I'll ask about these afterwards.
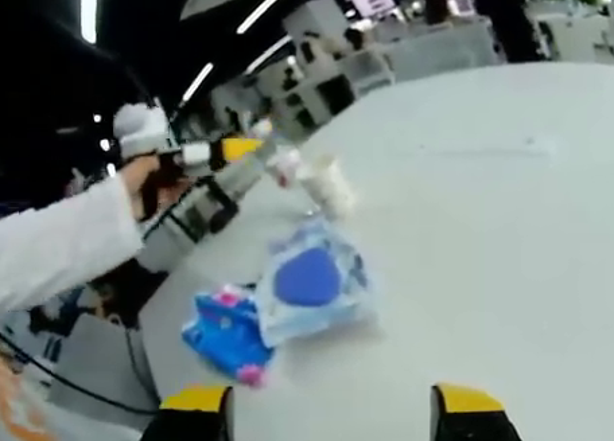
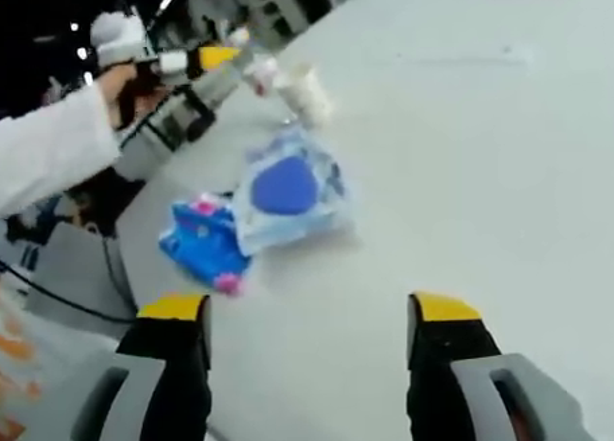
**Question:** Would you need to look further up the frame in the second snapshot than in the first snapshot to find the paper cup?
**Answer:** yes

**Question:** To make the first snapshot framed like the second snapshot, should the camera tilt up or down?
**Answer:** down

